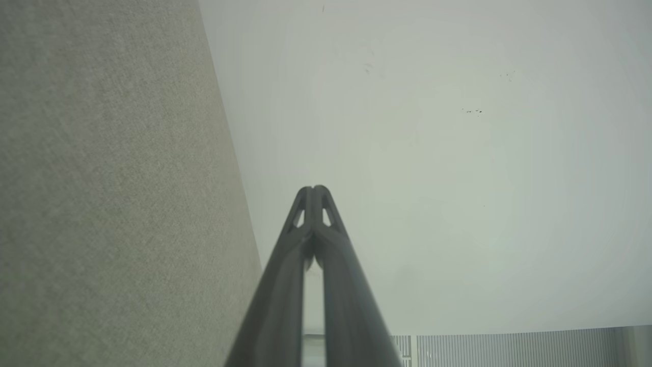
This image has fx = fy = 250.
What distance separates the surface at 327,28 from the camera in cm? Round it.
Approximately 47 cm.
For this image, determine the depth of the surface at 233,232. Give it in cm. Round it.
Approximately 36 cm.
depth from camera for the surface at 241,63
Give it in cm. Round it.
Approximately 51 cm.
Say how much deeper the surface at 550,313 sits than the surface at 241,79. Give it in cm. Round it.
Approximately 40 cm.
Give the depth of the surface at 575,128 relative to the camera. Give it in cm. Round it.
Approximately 56 cm.
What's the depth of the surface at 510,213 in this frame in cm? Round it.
Approximately 70 cm.
